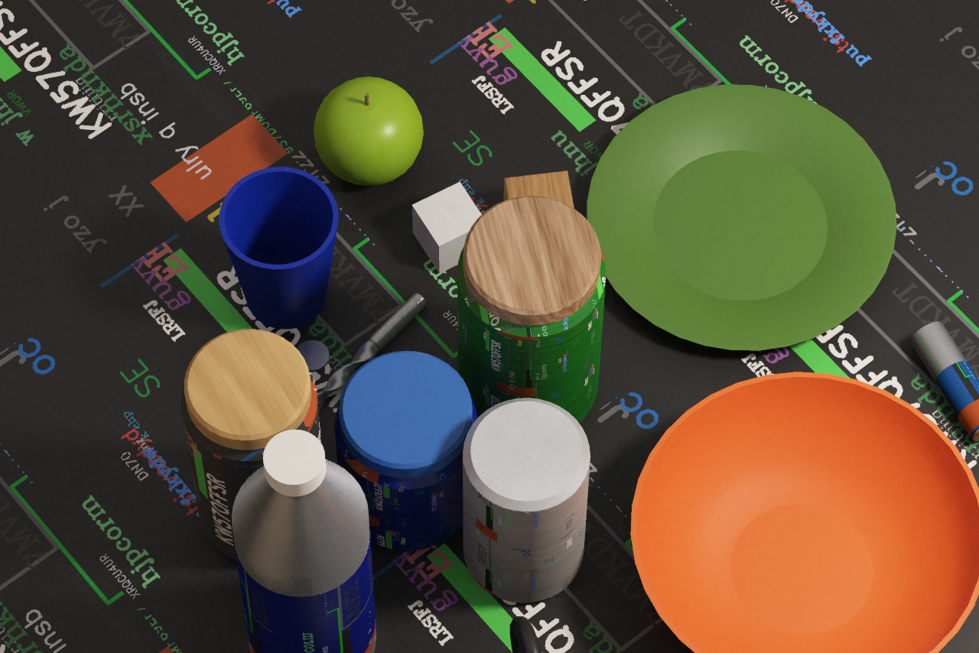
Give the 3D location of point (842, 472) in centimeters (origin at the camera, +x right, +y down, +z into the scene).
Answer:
(19.5, 8.0, 186.5)

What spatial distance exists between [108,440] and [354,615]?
0.217 m

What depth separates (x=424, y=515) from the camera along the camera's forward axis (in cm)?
181.0

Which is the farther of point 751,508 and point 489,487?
point 751,508

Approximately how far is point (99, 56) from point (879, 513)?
1.770 ft

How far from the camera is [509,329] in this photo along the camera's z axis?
1.772 metres

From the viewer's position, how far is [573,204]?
6.294 ft

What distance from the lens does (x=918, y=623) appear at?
1.812m

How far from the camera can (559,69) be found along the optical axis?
200.5cm

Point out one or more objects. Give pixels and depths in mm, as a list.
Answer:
- jar (406, 446): 1769 mm

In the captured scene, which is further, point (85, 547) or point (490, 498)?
point (85, 547)

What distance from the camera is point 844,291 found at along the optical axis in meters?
1.918

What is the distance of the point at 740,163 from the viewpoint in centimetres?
197.0

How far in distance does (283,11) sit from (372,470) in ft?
1.200

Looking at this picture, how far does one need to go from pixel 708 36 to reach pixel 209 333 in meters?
0.354

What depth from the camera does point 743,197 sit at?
1958 mm

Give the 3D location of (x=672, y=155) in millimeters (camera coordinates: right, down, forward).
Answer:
(107, -100, 1968)
